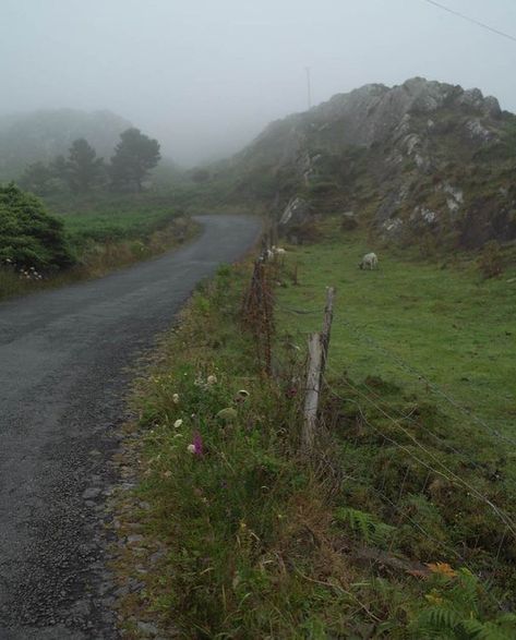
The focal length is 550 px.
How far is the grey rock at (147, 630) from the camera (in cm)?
350.2
